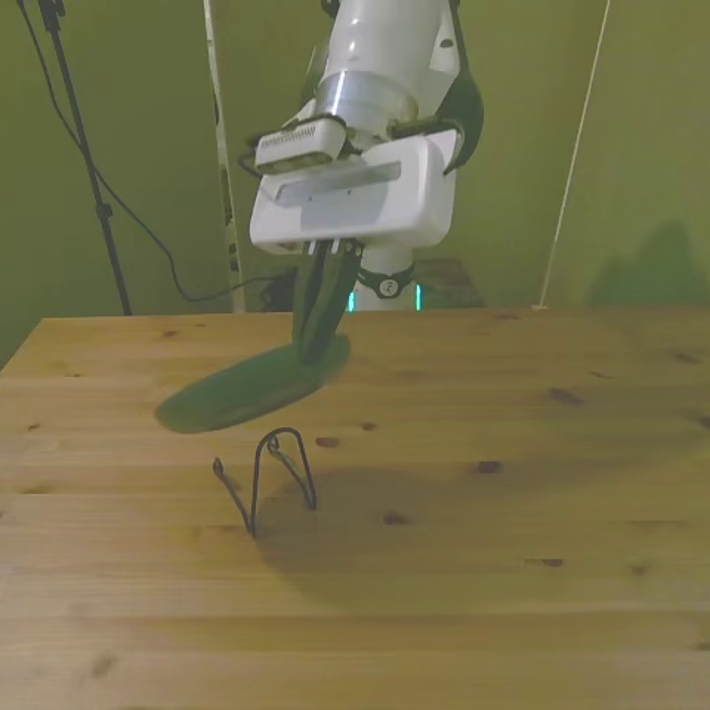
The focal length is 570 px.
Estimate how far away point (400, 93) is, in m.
0.447
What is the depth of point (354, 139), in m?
0.450
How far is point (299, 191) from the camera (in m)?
0.493
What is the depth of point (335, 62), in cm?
46.2
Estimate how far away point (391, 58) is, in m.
0.447
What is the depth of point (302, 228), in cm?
47.8
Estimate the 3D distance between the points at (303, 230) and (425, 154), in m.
0.119
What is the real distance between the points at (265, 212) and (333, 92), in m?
0.119
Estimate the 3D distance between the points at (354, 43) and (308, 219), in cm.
14.1
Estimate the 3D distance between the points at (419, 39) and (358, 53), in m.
0.051
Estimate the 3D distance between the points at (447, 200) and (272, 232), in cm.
16.3
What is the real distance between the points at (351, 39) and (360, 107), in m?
0.065
